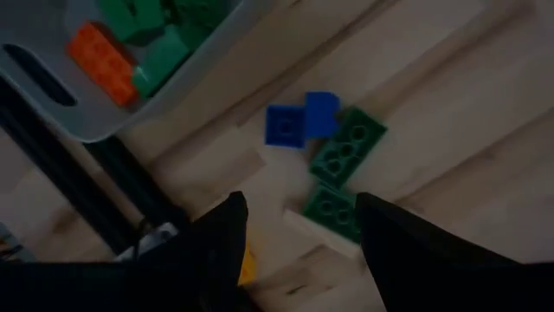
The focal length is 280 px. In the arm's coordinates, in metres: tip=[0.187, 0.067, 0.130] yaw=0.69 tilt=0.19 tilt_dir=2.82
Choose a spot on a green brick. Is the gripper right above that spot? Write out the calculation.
Green brick: at (343, 152)
Going straight down, the gripper lands at: (307, 150)
Error right in the picture ≈ 0.028 m
Error up in the picture ≈ 0.001 m
Picture right, in the arm's axes = (cos(yaw), sin(yaw)) = (cos(0.69), sin(0.69)) = (0.771, 0.637)
Picture up, in the arm's axes = (-sin(yaw), cos(yaw)) = (-0.637, 0.771)
Move = error right × picture right + error up × picture up = 0.028 × (0.771, 0.637) + 0.001 × (-0.637, 0.771) = (0.021, 0.019) m
Goal = tip + move = (0.187, 0.067) + (0.021, 0.019) = (0.208, 0.086) m
Distance to move = √(0.021² + 0.019²) = 0.028 m
Lined up (within 0.02 m)? 0.028 ≥ 0.02, so no
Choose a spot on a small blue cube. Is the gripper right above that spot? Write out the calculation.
Small blue cube: at (286, 117)
Going straight down, the gripper lands at: (307, 150)
Error right in the picture ≈ -0.016 m
Error up in the picture ≈ 0.029 m
Picture right, in the arm's axes = (cos(yaw), sin(yaw)) = (cos(0.69), sin(0.69)) = (0.771, 0.637)
Picture up, in the arm's axes = (-sin(yaw), cos(yaw)) = (-0.637, 0.771)
Move = error right × picture right + error up × picture up = -0.016 × (0.771, 0.637) + 0.029 × (-0.637, 0.771) = (-0.031, 0.012) m
Goal = tip + move = (0.187, 0.067) + (-0.031, 0.012) = (0.156, 0.079) m
Distance to move = √((-0.031)² + 0.012²) = 0.033 m
Lined up (within 0.02 m)? 0.033 ≥ 0.02, so no
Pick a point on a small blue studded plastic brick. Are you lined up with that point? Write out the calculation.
Small blue studded plastic brick: at (322, 102)
Going straight down, the gripper lands at: (307, 150)
Error right in the picture ≈ 0.010 m
Error up in the picture ≈ 0.041 m
Picture right, in the arm's axes = (cos(yaw), sin(yaw)) = (cos(0.69), sin(0.69)) = (0.771, 0.637)
Picture up, in the arm's axes = (-sin(yaw), cos(yaw)) = (-0.637, 0.771)
Move = error right × picture right + error up × picture up = 0.010 × (0.771, 0.637) + 0.041 × (-0.637, 0.771) = (-0.018, 0.038) m
Goal = tip + move = (0.187, 0.067) + (-0.018, 0.038) = (0.169, 0.105) m
Distance to move = √((-0.018)² + 0.038²) = 0.042 m
Lined up (within 0.02 m)? 0.042 ≥ 0.02, so no
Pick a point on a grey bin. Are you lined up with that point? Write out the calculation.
Grey bin: at (41, 22)
Going straight down, the gripper lands at: (307, 150)
Error right in the picture ≈ -0.216 m
Error up in the picture ≈ 0.106 m
Picture right, in the arm's axes = (cos(yaw), sin(yaw)) = (cos(0.69), sin(0.69)) = (0.771, 0.637)
Picture up, in the arm's axes = (-sin(yaw), cos(yaw)) = (-0.637, 0.771)
Move = error right × picture right + error up × picture up = -0.216 × (0.771, 0.637) + 0.106 × (-0.637, 0.771) = (-0.234, -0.056) m
Goal = tip + move = (0.187, 0.067) + (-0.234, -0.056) = (-0.047, 0.011) m
Distance to move = √((-0.234)² + (-0.056)²) = 0.241 m
Lined up (within 0.02 m)? 0.241 ≥ 0.02, so no
